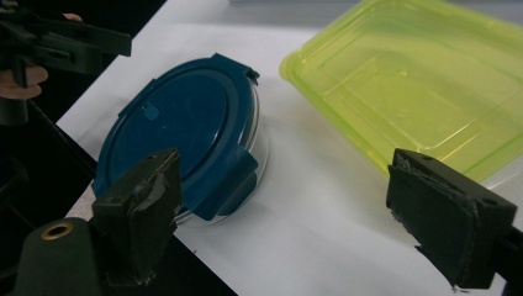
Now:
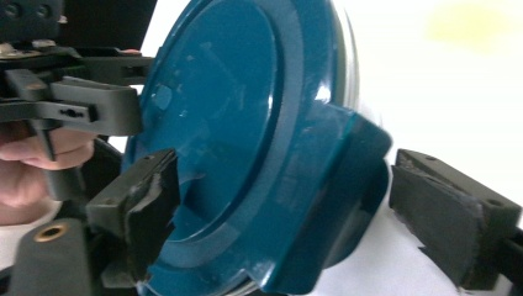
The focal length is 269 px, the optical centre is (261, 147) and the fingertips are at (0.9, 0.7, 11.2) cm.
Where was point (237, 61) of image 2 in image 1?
[202, 111]
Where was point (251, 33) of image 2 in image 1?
[214, 98]
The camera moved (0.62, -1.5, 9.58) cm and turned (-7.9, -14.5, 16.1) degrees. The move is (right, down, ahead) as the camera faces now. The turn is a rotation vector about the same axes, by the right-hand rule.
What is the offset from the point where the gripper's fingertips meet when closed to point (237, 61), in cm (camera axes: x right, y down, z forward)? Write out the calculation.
Same point in image 1: (202, 111)
Lens distortion: small
Without the rotation = (202, 111) rotated by (7.9, 14.5, -16.1) degrees = (257, 83)
Disparity in y = 83 - 61 = 22 px
Pixels from centre = 83 - 147 = -64 px
Depth = (focal length * move down - pixels from centre * move ahead) / disparity = (269 * (-1.5) - (-64) * 9.58) / 22 = (-403.5 - (-613.12)) / 22 = 209.62 / 22 = 9.5 cm
Right of the camera = (x - centre x) * depth / focal length = (237 - 261) * 9.5 / 269 = -0.8 cm
Down from the camera = (y - centre y) * depth / focal length = (61 - 147) * 9.5 / 269 = -3.0 cm
From the fingertips = (right, down, depth) - fingertips = (-0.8, -3.0, 9.5) - (0.9, 0.7, 11.2) = (-1.7, -3.7, -1.7) cm
Between the fingers? no
